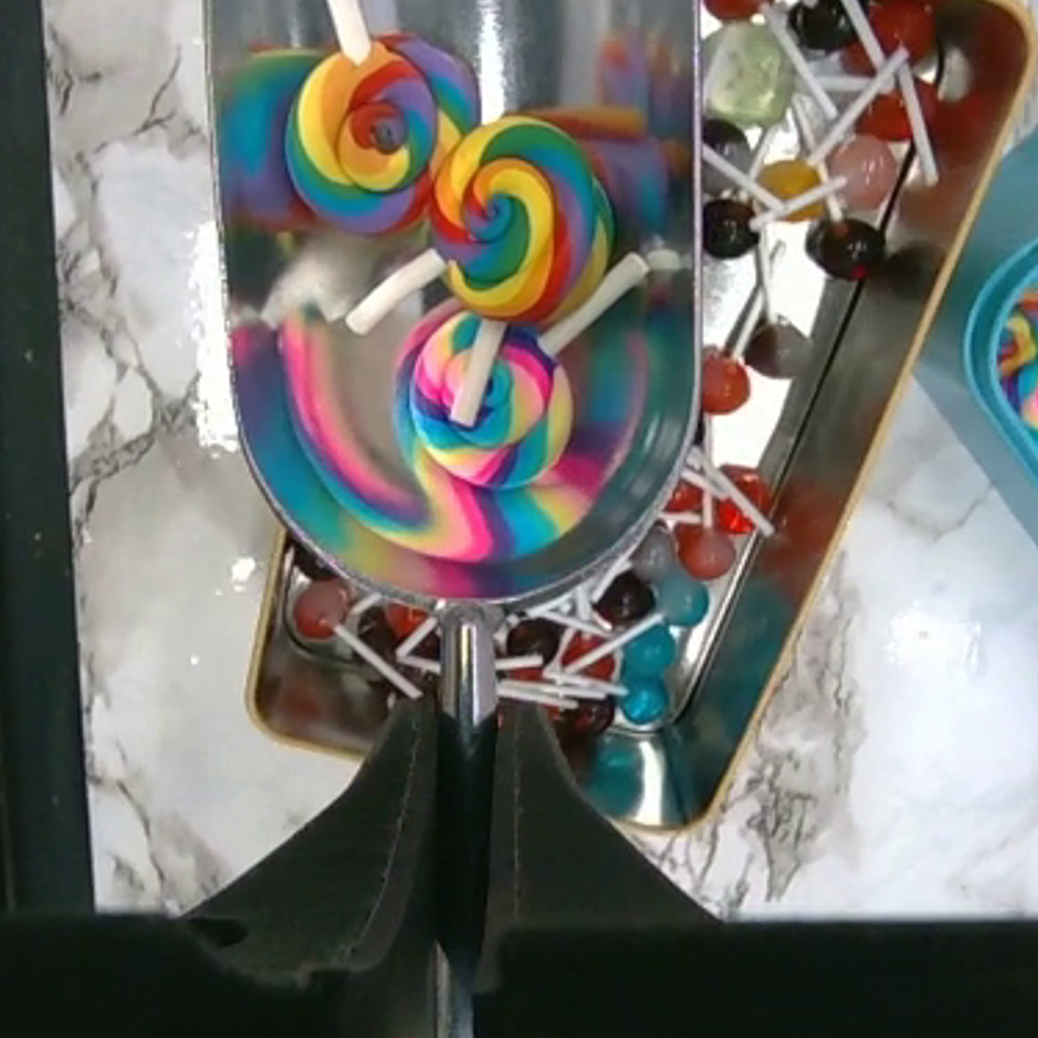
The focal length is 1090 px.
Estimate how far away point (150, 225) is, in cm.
25.4
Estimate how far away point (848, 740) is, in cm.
31.2
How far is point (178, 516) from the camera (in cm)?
28.2
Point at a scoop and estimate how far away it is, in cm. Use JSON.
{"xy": [566, 9], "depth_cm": 12.4}
